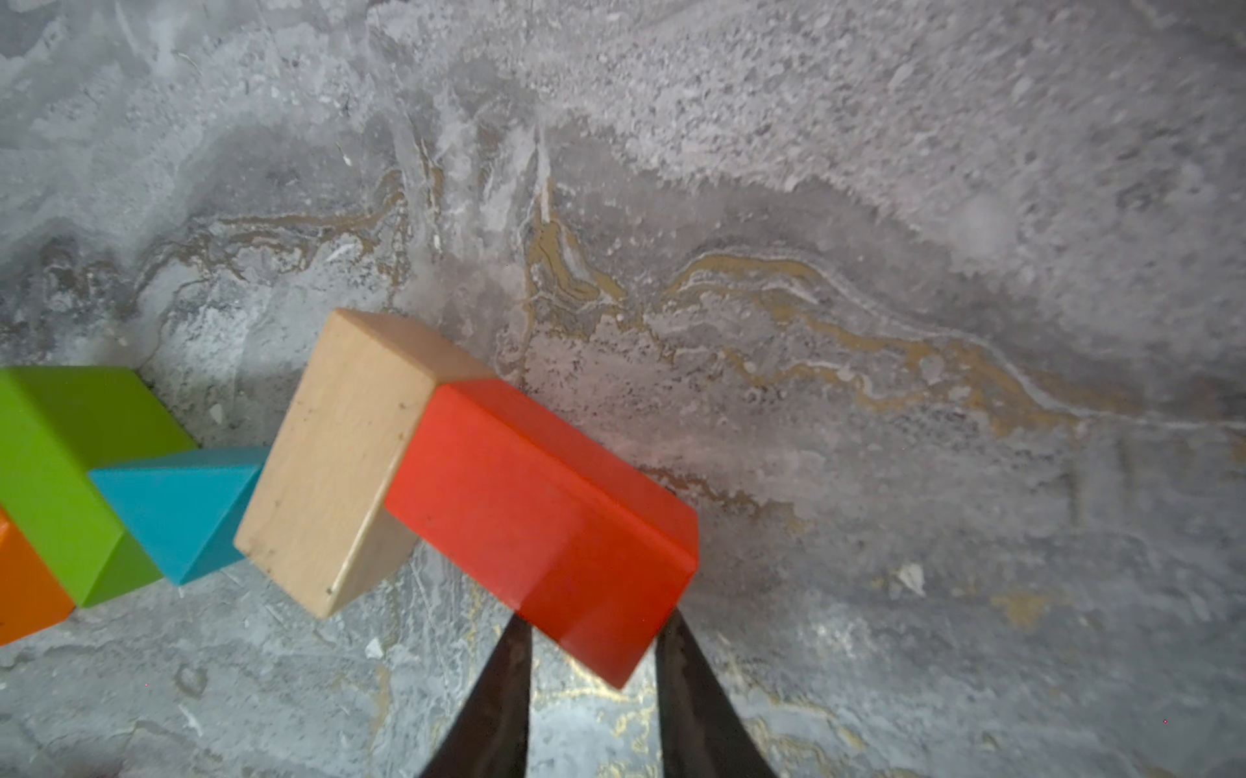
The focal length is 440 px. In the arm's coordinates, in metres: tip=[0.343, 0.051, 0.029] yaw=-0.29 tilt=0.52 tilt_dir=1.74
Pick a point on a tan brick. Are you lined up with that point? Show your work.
Tan brick: at (351, 458)
Spot straight below the gripper: (600, 631)
Error right in the picture ≈ -0.051 m
Error up in the picture ≈ 0.035 m
Picture right, in the arm's axes = (cos(yaw), sin(yaw)) = (cos(-0.29), sin(-0.29)) = (0.958, -0.286)
Picture up, in the arm's axes = (-sin(yaw), cos(yaw)) = (0.286, 0.958)
Move = error right · picture right + error up · picture up = -0.051 · (0.958, -0.286) + 0.035 · (0.286, 0.958) = (-0.039, 0.048) m
Target = tip + move = (0.343, 0.051) + (-0.039, 0.048) = (0.304, 0.099) m
Length of the move = √((-0.039)² + 0.048²) = 0.062 m
Lined up (within 0.02 m)? 0.062 ≥ 0.02, so no
